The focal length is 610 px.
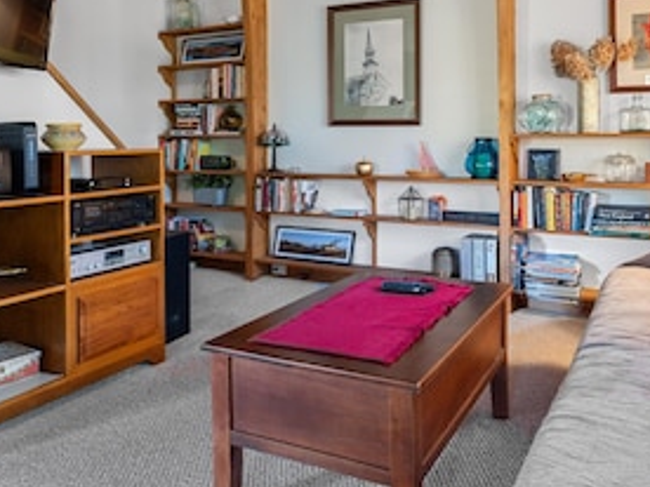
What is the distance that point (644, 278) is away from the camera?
2.19 m

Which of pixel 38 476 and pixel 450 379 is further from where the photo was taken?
pixel 38 476

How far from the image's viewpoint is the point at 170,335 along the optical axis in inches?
126

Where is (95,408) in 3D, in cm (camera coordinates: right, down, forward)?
(-86, 60, 247)

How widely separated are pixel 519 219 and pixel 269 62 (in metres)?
2.10

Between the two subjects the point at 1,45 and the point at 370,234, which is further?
the point at 370,234

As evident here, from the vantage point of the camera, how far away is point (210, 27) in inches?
167

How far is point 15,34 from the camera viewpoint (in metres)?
2.59

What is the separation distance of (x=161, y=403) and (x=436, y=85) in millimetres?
2504

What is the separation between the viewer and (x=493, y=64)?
365 centimetres

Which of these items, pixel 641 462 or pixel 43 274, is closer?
pixel 641 462

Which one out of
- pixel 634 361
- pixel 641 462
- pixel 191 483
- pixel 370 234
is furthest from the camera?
pixel 370 234

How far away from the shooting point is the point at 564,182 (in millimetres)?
3447

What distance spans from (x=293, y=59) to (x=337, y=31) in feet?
1.36

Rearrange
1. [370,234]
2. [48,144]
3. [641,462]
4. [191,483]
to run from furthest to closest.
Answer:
[370,234]
[48,144]
[191,483]
[641,462]

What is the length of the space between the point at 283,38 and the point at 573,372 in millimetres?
3389

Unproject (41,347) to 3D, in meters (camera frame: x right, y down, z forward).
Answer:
(-1.15, 0.39, 2.62)

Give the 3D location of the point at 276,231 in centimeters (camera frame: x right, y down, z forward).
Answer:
(-34, -12, 451)

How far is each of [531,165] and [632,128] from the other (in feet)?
1.95

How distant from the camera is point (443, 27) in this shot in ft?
12.3

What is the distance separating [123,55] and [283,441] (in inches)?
133

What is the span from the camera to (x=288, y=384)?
156cm

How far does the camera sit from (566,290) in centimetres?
350
